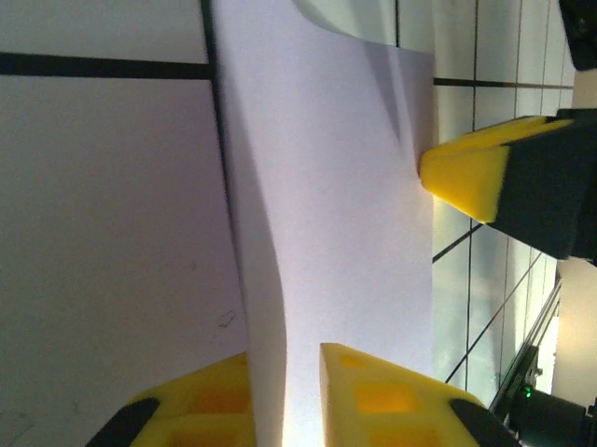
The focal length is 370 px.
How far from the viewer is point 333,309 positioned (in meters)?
0.15

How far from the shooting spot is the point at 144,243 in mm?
90

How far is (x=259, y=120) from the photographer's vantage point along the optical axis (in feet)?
0.37

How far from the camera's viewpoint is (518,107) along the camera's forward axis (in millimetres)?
316

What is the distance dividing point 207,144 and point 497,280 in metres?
0.32

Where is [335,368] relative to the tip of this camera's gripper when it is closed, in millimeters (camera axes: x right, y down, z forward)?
(7, -5, -18)

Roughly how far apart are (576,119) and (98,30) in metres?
0.18

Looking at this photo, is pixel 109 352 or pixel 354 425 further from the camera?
pixel 109 352

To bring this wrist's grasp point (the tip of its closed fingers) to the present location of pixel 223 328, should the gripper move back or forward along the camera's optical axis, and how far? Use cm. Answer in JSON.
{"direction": "forward", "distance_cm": 1.7}

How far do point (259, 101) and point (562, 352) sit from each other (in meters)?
0.80

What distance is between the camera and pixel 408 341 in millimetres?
207

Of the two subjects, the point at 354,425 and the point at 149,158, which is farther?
the point at 149,158

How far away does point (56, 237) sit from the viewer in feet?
0.25

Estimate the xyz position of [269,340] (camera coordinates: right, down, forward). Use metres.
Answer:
(-0.009, 0.039, 0.126)

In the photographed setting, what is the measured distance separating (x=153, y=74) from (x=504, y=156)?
13.6 centimetres

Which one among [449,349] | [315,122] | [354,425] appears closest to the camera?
[354,425]

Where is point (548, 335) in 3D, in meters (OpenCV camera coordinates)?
(0.403, 0.177, 0.586)

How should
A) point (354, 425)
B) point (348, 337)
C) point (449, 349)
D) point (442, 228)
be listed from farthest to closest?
point (449, 349) → point (442, 228) → point (348, 337) → point (354, 425)

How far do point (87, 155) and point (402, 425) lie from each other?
0.08 metres

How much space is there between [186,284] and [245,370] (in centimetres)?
3.5

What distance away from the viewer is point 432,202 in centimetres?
20.9

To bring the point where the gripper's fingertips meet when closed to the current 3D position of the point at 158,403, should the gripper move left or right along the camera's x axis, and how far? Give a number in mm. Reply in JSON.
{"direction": "left", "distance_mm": 25}

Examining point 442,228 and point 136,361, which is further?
point 442,228

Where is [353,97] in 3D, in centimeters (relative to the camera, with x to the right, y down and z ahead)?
(2.2, -5.0, 14.4)

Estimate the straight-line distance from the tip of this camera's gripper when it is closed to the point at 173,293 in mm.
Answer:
38

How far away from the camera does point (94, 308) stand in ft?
0.27

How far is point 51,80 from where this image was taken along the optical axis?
73 millimetres
